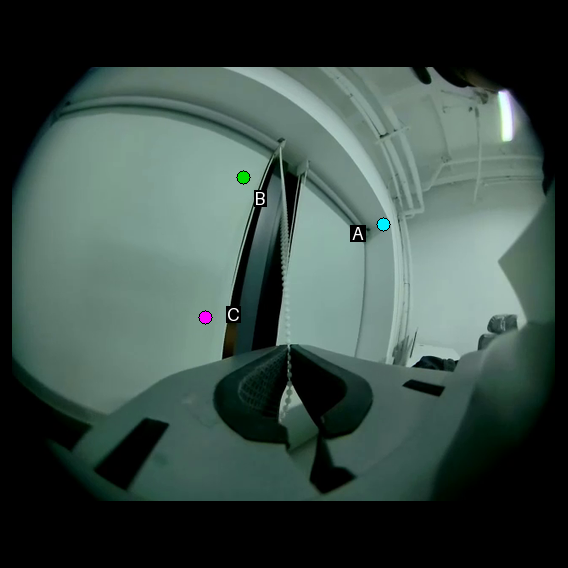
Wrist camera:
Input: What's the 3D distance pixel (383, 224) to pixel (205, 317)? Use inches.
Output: 45.2 in
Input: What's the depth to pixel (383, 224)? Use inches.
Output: 29.6 in
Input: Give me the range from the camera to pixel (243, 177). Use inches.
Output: 13.0 in
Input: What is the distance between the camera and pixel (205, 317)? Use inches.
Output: 10.8 in
